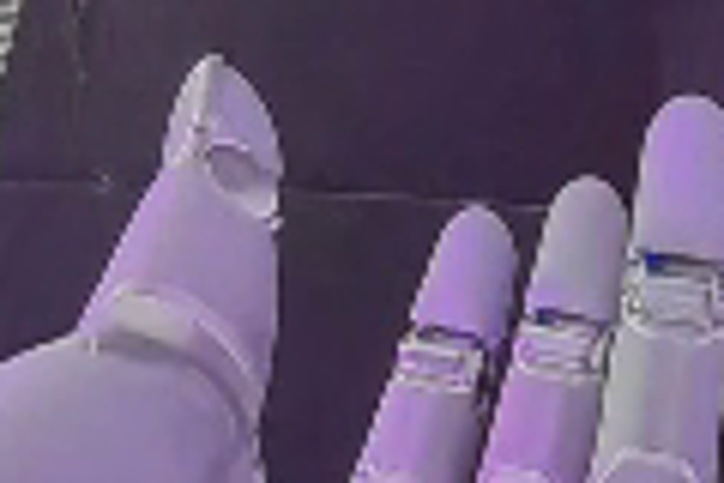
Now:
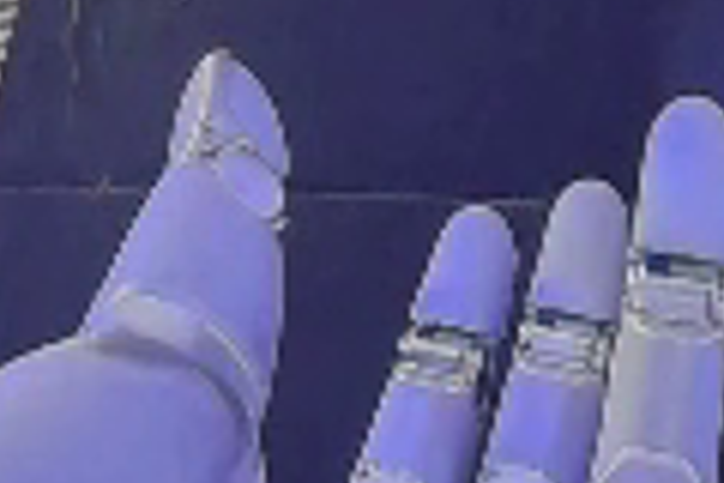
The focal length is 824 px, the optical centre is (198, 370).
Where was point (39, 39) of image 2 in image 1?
[44, 33]
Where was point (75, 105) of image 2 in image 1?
[79, 101]
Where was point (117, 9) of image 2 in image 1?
[121, 5]
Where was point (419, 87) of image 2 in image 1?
[421, 90]
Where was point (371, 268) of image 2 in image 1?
[368, 269]
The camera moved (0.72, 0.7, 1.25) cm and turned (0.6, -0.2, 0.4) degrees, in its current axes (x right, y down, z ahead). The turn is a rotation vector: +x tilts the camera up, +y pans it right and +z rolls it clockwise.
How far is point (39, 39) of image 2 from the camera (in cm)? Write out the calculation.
Same point in image 1: (44, 33)
Lens distortion: too large to triangulate
Depth by eye ≈ 124.6 cm
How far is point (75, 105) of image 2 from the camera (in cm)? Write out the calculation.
Same point in image 1: (79, 101)
Lens distortion: too large to triangulate
Depth by eye ≈ 114.4 cm
